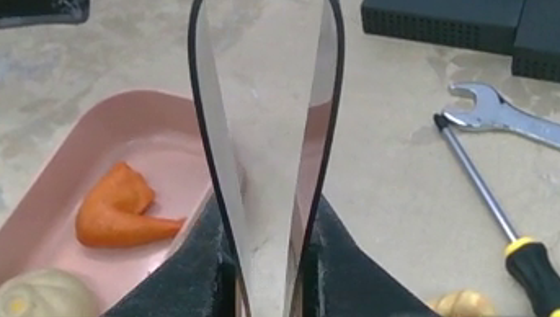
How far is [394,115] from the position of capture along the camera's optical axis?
42.8cm

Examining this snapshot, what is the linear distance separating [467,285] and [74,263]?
212mm

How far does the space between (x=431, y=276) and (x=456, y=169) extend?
68 mm

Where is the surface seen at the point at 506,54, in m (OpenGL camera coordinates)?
(0.142, 0.065, -0.440)

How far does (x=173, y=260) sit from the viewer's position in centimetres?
10.5

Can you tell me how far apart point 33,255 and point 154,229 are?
71mm

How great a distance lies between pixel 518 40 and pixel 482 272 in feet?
0.47

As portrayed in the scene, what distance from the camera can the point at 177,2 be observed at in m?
0.53

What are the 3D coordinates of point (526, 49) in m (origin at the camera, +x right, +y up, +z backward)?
(0.144, 0.064, -0.411)

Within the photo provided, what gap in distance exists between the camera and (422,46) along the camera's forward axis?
459 millimetres

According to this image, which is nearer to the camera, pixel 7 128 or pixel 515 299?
pixel 515 299

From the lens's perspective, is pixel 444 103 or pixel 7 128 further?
pixel 7 128

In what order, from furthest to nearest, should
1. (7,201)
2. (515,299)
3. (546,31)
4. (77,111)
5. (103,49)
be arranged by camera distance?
(103,49) → (77,111) → (7,201) → (546,31) → (515,299)

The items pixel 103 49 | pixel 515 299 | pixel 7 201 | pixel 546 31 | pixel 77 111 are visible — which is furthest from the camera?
pixel 103 49

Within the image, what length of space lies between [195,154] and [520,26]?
0.21 m

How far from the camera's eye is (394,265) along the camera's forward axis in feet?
1.21

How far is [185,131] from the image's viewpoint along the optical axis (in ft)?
1.42

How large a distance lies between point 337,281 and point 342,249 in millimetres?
14

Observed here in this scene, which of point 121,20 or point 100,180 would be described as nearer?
point 100,180

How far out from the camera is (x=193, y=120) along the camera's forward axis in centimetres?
42.3

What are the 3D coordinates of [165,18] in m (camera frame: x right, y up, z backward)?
(-0.085, 0.104, -0.521)

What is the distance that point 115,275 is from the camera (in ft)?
1.28

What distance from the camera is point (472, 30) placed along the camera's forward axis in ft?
1.43
